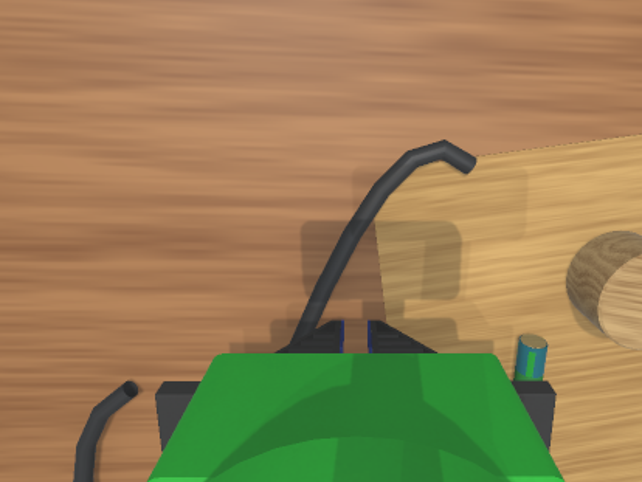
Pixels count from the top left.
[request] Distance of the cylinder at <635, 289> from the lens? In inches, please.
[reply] It's about 5.4 in away.
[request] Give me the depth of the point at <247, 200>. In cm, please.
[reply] Its depth is about 15.4 cm.
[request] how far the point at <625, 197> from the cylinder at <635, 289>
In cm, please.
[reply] It's about 3.5 cm.
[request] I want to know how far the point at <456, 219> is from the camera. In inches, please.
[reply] About 6.0 in from the camera.
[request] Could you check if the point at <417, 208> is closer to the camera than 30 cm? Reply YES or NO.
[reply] YES
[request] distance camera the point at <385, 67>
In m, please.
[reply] It's roughly 0.136 m from the lens.
